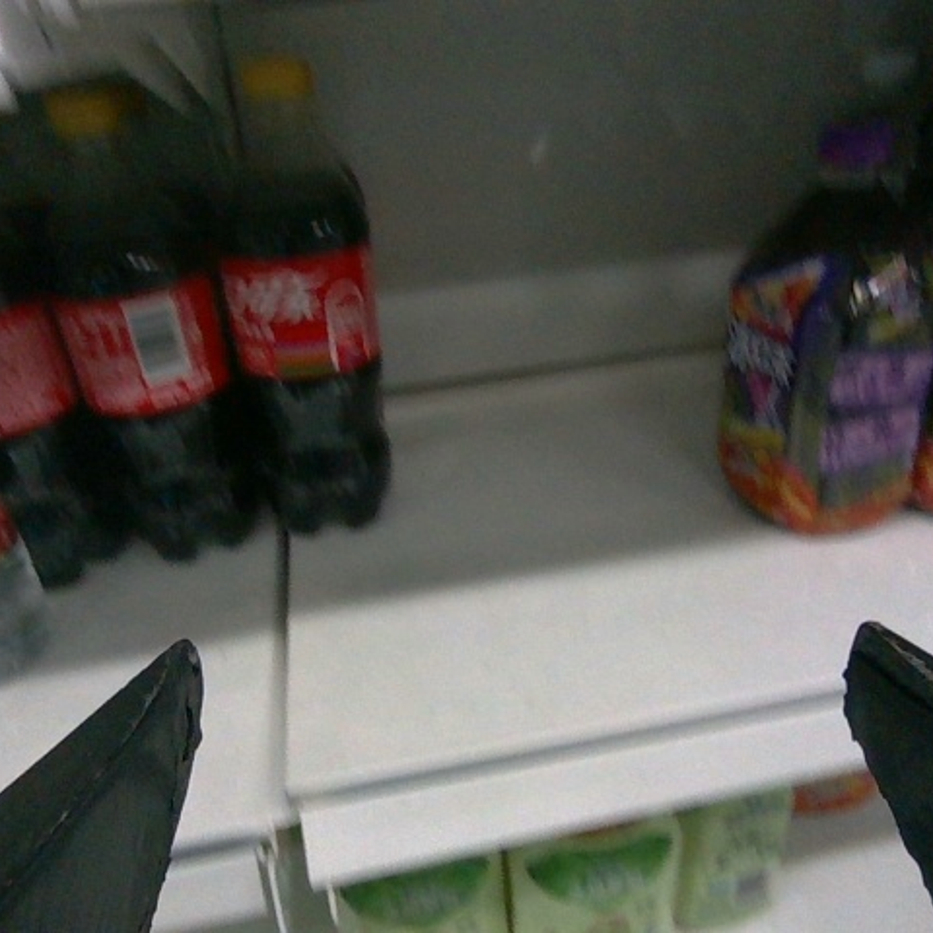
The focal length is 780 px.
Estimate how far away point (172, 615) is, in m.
0.41
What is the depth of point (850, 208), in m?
0.37
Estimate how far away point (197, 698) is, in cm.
9.9
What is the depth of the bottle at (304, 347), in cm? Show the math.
Physical size ≈ 24.0 cm
Edge pixels: (277, 59), (321, 526)
Size in the image = sqrt((321 - 277)^2 + (526 - 59)^2) = 469 px
Depth = focal length * physical size / size in the image = 780 * 24.0 / 469 = 39.9 cm
